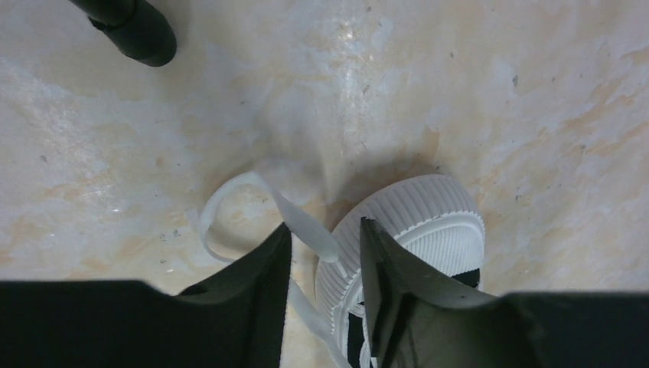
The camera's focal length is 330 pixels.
| distance from camera to point 469,209 | 0.160 m |
| 3D distance between point 121,69 and point 28,279 | 0.114 m |
| depth to point 327,122 | 0.158 m |
| point 229,151 depth estimate | 0.152 m |
| depth reading for point 28,279 | 0.156 m |
| real distance point 229,151 to point 617,146 | 0.253 m |
| larger camera distance point 121,69 or point 617,146 | point 617,146 |
